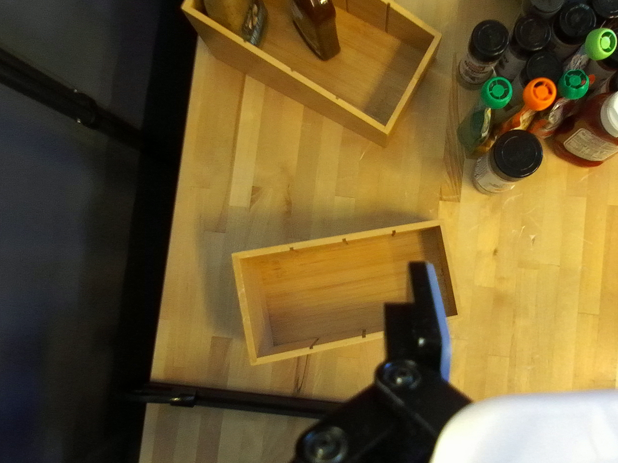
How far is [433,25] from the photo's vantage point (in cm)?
69.6

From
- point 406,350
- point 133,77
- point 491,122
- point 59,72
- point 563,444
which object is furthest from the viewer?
point 133,77

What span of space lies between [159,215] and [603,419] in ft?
3.073

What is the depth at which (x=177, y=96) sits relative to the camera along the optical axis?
975 millimetres

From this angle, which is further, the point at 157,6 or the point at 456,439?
the point at 157,6

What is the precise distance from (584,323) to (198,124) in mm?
583

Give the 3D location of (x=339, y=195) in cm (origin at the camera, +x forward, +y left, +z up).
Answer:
(68.8, -4.3, 4.9)

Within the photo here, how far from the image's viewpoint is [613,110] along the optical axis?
0.515 m

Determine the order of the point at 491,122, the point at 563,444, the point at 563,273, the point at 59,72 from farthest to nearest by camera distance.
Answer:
1. the point at 59,72
2. the point at 563,273
3. the point at 491,122
4. the point at 563,444

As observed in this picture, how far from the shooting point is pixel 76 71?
75.7 centimetres

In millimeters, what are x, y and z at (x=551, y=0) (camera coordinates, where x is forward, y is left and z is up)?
(569, -281, 268)

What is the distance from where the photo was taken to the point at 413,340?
0.384ft

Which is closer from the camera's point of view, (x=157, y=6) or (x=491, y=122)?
(x=491, y=122)

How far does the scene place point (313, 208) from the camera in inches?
27.19

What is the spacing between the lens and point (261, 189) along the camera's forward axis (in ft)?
2.301

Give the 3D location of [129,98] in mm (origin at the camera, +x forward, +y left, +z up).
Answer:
(890, 295, 220)

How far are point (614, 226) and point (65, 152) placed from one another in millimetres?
750

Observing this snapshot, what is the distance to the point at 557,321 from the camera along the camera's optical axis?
63.8 cm

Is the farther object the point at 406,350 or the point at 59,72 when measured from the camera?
the point at 59,72

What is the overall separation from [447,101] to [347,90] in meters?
0.137

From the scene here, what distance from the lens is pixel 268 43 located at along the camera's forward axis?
2.329 ft

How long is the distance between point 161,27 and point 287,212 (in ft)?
1.552

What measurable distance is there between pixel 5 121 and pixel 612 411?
2.313ft
